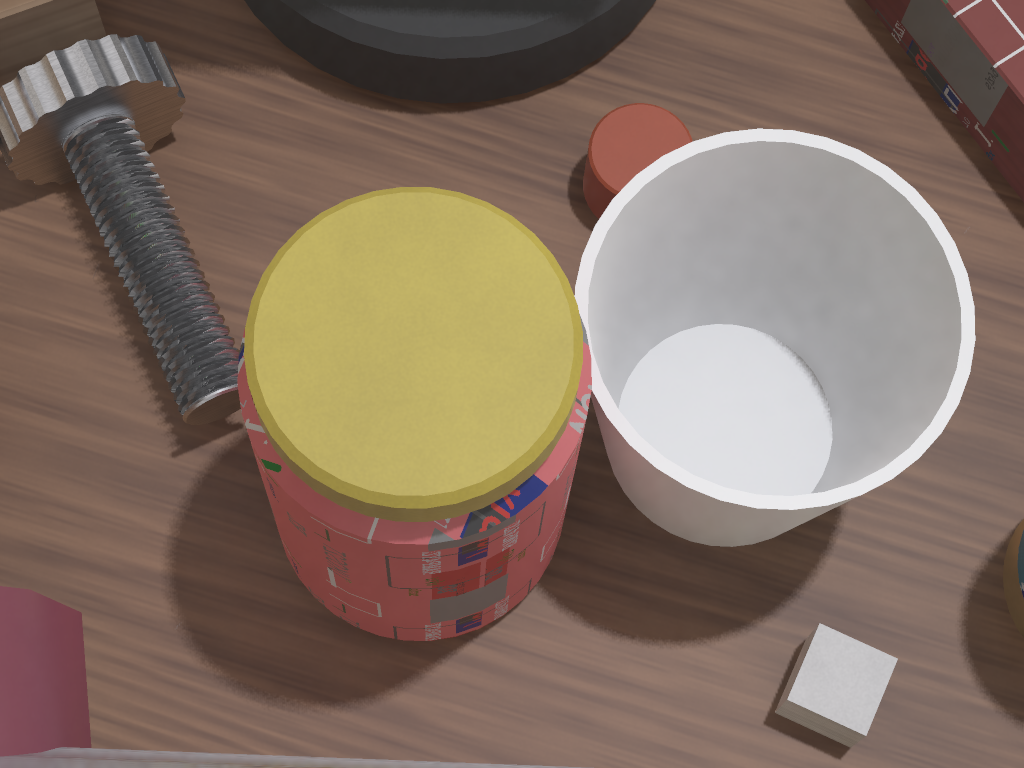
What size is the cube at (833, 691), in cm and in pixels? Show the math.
Real size: about 2.5 cm
Endpoints: (816, 730), (857, 640)
Apparent size = sqrt((857 - 816)^2 + (730 - 640)^2) = 99 px
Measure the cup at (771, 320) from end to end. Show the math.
Real size: about 8.8 cm
Endpoints: (594, 406), (949, 234)
Apparent size = sqrt((949 - 594)^2 + (406 - 234)^2) = 394 px
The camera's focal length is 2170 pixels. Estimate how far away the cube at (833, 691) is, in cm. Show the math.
Depth = focal length * real size / apparent size = 2170 * 2.5 / 99 = 54.8 cm
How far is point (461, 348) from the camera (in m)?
0.424
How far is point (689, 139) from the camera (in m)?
0.555
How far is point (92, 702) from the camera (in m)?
0.531
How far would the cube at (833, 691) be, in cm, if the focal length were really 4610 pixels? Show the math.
Depth = focal length * real size / apparent size = 4610 * 2.5 / 99 = 116.4 cm
